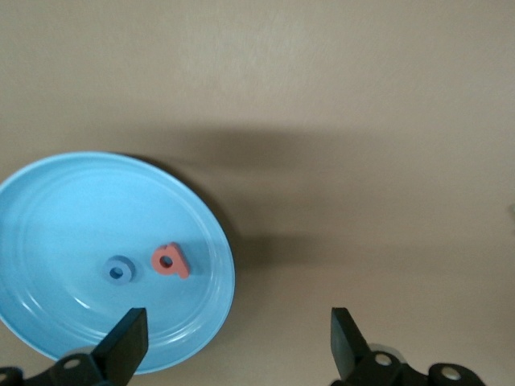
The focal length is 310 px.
Report the depth value at the blue plate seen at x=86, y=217.

Approximately 9.7 in.

hmm, the blue plate... left of my hand or right?

Left.

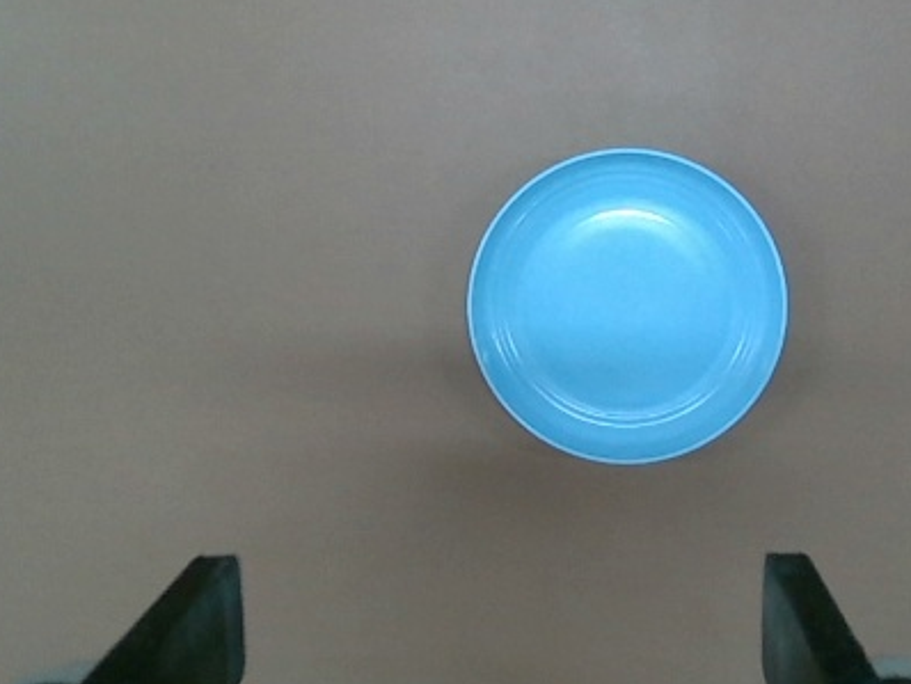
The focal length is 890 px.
Report the depth value at the blue plate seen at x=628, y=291.

Approximately 22.2 in.

hmm, the blue plate... left of my hand or right?

Right.

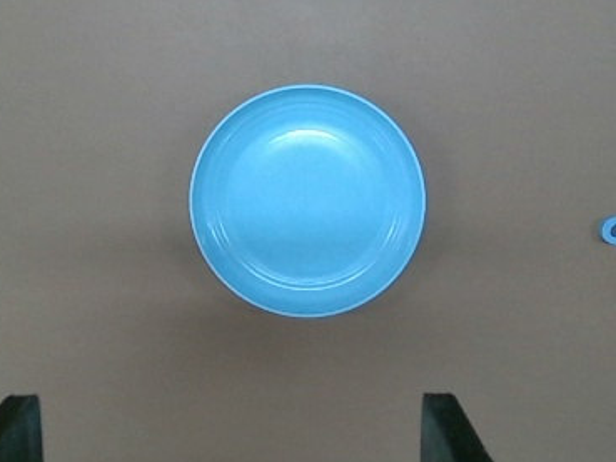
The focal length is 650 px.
Report the depth value at the blue plate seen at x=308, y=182.

Approximately 21.9 in.

hmm, the blue plate... left of my hand or right?

Right.

